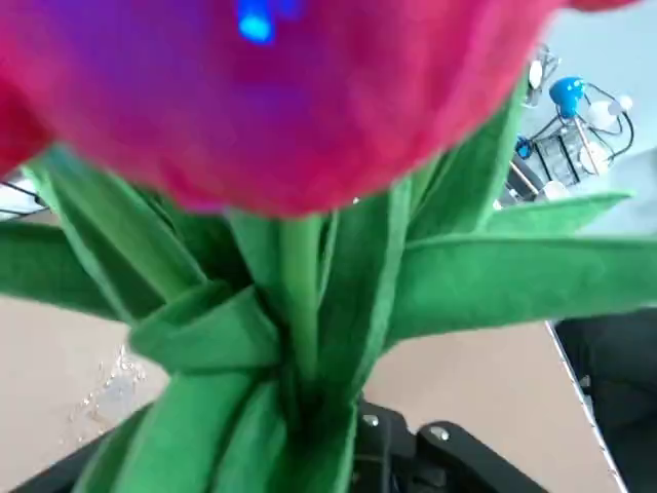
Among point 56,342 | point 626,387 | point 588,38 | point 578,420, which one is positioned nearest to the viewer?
point 56,342

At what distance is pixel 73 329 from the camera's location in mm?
606

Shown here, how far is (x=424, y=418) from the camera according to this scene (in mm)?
646

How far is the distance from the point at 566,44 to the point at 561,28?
0.067m

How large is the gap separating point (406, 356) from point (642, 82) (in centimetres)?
176.8

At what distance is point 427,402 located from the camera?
65.4 centimetres

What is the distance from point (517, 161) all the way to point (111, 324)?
140.4 cm

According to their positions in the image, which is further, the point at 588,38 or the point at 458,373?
the point at 588,38

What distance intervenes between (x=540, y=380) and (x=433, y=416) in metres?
0.205

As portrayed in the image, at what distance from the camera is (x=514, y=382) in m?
0.680

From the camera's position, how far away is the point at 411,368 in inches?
26.12

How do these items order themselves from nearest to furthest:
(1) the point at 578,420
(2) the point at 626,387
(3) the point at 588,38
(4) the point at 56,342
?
(4) the point at 56,342 < (1) the point at 578,420 < (2) the point at 626,387 < (3) the point at 588,38

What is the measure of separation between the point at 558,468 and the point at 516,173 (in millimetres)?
1056

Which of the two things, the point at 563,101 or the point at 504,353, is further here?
the point at 563,101

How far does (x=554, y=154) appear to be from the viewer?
1655 millimetres

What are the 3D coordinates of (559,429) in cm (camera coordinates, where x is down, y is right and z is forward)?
(30.6, 39.0, 67.2)

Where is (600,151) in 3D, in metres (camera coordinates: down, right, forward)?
(-0.424, 1.146, 1.680)

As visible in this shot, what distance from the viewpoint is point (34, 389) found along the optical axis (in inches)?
22.83

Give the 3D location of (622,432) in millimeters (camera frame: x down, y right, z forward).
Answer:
(385, 614, 832)

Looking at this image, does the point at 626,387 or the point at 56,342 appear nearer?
the point at 56,342

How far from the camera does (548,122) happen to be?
1648 mm

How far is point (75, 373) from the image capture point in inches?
23.32

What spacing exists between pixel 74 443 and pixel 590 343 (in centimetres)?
102.0
